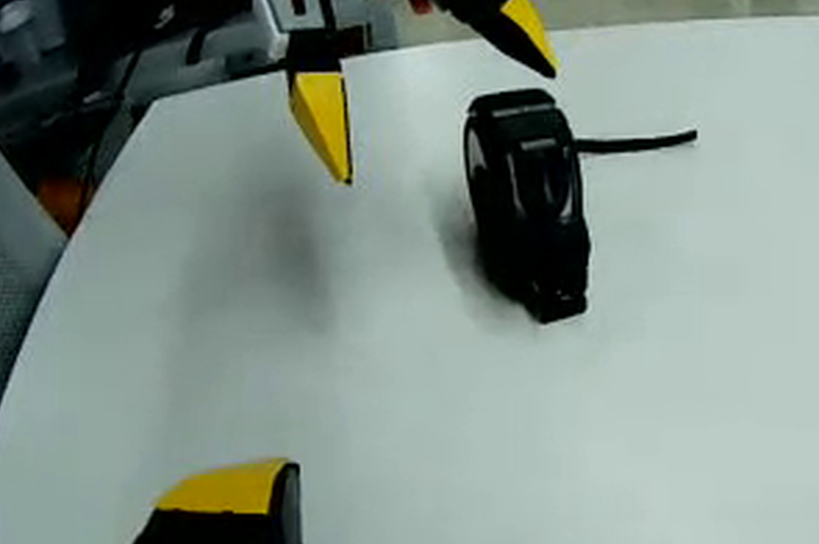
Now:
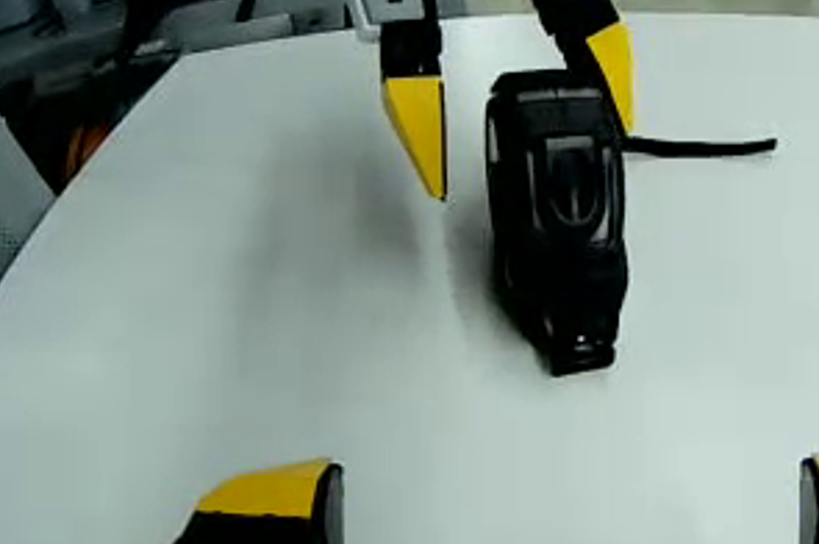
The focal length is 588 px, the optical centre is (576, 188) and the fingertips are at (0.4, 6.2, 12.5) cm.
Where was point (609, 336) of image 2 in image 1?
[582, 287]
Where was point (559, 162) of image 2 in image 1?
[533, 158]
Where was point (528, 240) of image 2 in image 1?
[513, 221]
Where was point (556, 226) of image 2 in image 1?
[535, 205]
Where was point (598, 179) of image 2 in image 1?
[561, 169]
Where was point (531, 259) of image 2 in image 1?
[513, 238]
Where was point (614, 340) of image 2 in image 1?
[585, 292]
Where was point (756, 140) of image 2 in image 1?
[680, 132]
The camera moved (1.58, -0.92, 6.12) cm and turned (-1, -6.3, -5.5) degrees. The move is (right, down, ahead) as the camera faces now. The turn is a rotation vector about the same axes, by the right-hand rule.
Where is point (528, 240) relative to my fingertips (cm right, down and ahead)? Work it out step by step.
In image 1: (513, 221)
Lens distortion: small
Without the rotation = (513, 221) rotated by (1, 6.3, 5.5) degrees = (575, 207)
Parallax in x = 575 - 528 = 47 px
Pixels from centre = 575 - 576 = -1 px
Depth = (focal length * move right - pixels from centre * move ahead) / parallax = (588 * 1.58 - (-1) * 6.12) / 47 = (929.04 - (-6.12)) / 47 = 935.16 / 47 = 19.9 cm
Right of the camera = (x - centre x) * depth / focal length = (528 - 576) * 19.9 / 588 = -1.6 cm
Down from the camera = (y - centre y) * depth / focal length = (240 - 188) * 19.9 / 588 = 1.8 cm
From the fingertips = (right, down, depth) - fingertips = (-1.6, 1.8, 19.9) - (0.4, 6.2, 12.5) = (-2.0, -4.4, 7.4) cm
Between the fingers? no
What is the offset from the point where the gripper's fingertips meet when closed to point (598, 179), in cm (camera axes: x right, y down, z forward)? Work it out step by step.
In image 1: (561, 169)
Lens distortion: small
Without the rotation = (561, 169) rotated by (1, 6.3, 5.5) degrees = (628, 160)
Parallax in x = 628 - 598 = 30 px
Pixels from centre = 628 - 576 = 52 px
Depth = (focal length * move right - pixels from centre * move ahead) / parallax = (588 * 1.58 - 52 * 6.12) / 30 = (929.04 - 318.24) / 30 = 610.8 / 30 = 20.4 cm
Right of the camera = (x - centre x) * depth / focal length = (598 - 576) * 20.4 / 588 = 0.8 cm
Down from the camera = (y - centre y) * depth / focal length = (179 - 188) * 20.4 / 588 = -0.3 cm
From the fingertips = (right, down, depth) - fingertips = (0.8, -0.3, 20.4) - (0.4, 6.2, 12.5) = (0.4, -6.5, 7.9) cm
Between the fingers? no
